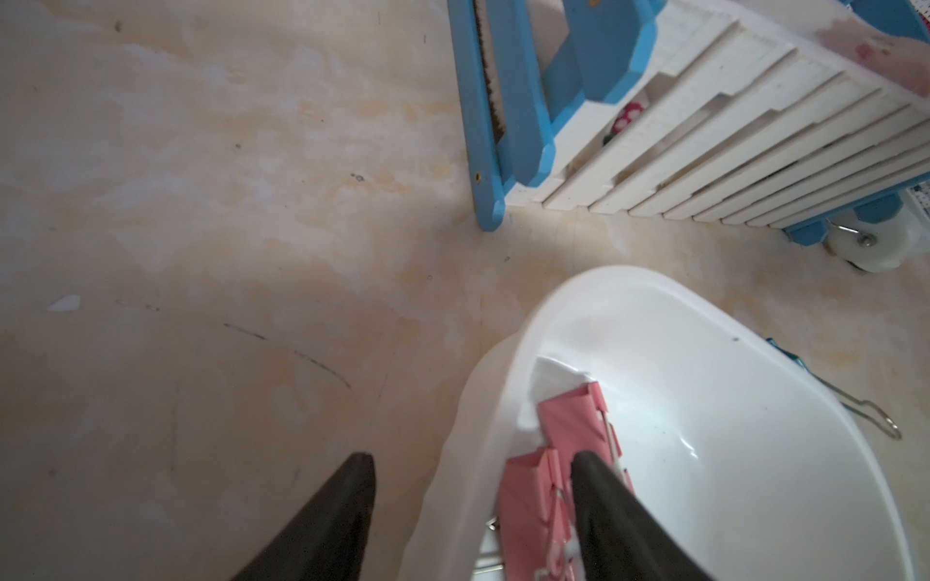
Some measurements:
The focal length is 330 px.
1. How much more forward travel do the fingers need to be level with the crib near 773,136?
about 9.8 cm
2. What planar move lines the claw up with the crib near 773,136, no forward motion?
right by 13.8 cm / up by 7.9 cm
